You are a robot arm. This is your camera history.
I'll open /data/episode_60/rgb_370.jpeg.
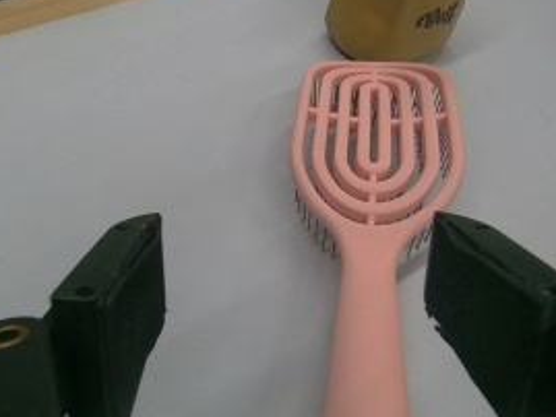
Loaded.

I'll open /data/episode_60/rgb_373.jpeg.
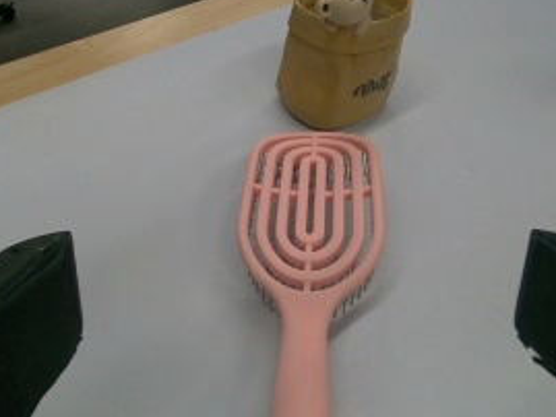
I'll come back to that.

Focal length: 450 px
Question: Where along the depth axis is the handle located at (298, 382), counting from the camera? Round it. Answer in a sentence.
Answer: Its depth is about 18 centimetres.

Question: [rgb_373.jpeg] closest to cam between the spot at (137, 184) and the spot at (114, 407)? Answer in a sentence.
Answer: That would be the spot at (114, 407).

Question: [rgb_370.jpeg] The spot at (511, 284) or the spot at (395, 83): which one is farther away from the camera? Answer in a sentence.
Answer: The spot at (395, 83) is the farther one.

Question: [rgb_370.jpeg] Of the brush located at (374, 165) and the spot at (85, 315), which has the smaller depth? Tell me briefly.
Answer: The spot at (85, 315), it seems.

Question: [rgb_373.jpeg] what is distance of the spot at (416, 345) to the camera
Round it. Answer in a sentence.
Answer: I'd say 22 centimetres.

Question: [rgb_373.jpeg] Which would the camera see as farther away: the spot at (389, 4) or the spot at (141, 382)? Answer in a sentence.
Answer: The spot at (389, 4) sits farther back.

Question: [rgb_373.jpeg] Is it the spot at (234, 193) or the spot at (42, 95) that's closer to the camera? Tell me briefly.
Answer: Closer: the spot at (234, 193)

